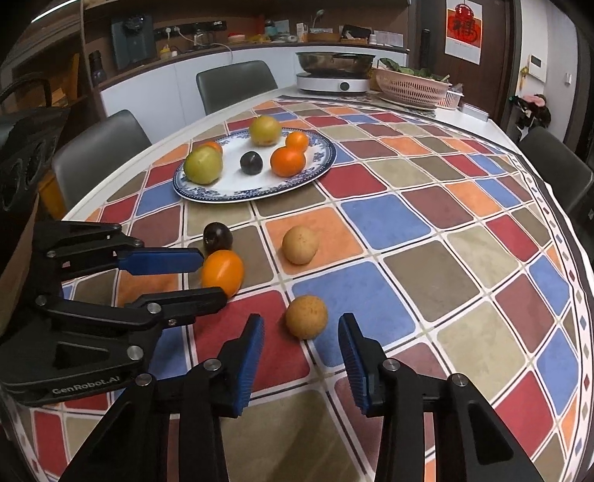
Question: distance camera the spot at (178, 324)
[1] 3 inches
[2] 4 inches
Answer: 2

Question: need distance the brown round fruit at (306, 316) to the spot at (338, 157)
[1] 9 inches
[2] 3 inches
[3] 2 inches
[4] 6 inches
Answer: 1

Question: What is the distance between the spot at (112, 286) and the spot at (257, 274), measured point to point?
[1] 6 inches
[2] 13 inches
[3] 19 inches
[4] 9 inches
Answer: 1

